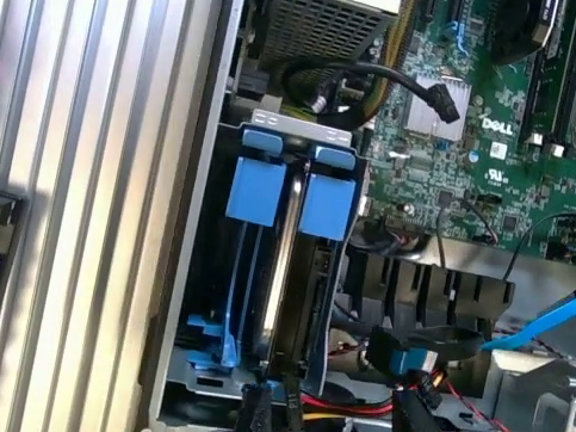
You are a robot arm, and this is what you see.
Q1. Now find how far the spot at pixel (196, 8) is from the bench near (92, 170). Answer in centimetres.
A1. About 14.2 centimetres.

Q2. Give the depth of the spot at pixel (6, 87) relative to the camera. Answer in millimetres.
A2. About 331 millimetres.

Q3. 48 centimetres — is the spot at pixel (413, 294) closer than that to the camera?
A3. Yes.

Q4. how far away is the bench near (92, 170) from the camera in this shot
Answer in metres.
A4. About 0.342 metres.

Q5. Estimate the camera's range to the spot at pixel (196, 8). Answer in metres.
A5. About 0.351 metres.

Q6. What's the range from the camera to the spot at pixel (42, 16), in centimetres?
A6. About 33.4 centimetres.

